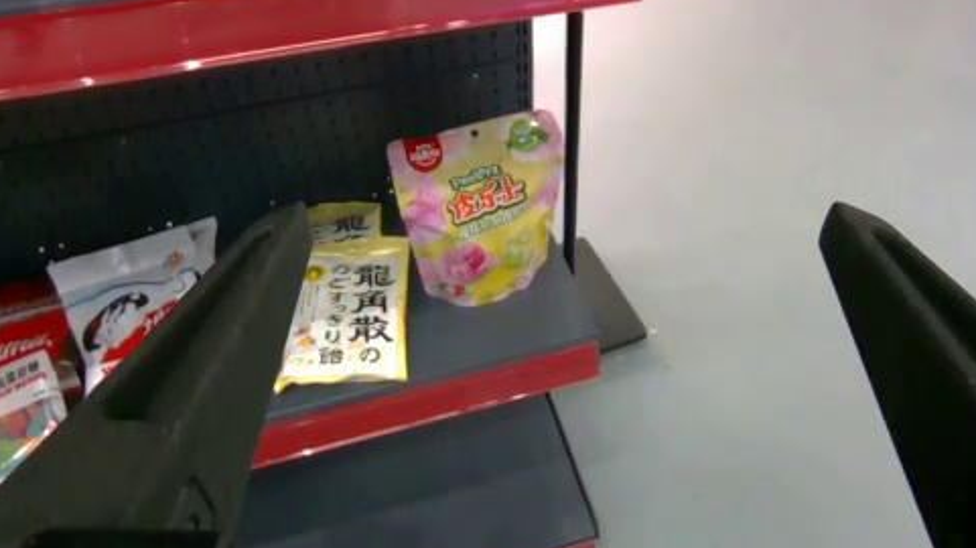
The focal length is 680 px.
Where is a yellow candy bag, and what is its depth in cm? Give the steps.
Location: (475, 175)
Edges: (408, 229), (556, 196)
Span in the image = √((556 − 408)² + (229 − 196)²) = 152 px
True span ≈ 15.8 cm
Depth = focal length × true span / span in the image = 680 × 15.8 / 152 = 70.7 cm
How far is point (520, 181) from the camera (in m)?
0.677
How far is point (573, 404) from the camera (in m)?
1.299
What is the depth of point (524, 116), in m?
0.657
